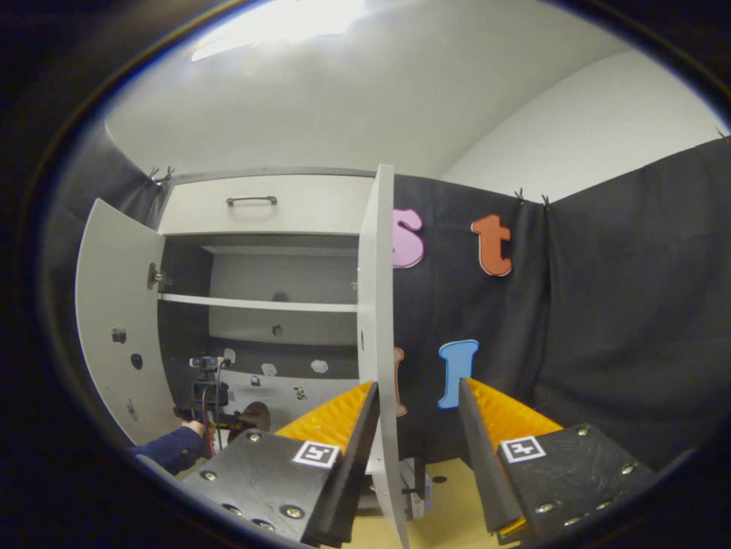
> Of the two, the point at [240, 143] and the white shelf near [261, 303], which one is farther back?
the point at [240, 143]
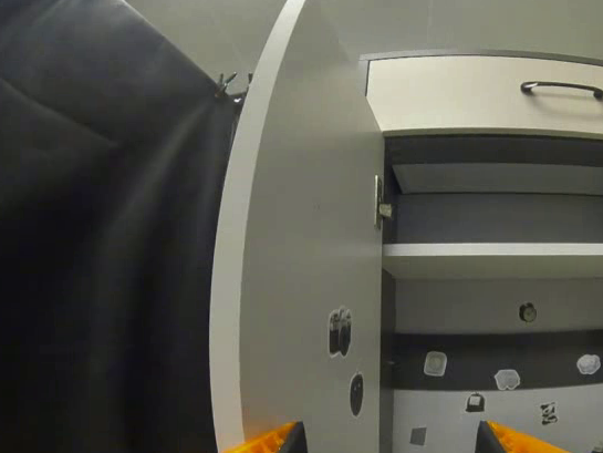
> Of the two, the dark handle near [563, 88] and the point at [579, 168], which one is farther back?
the point at [579, 168]
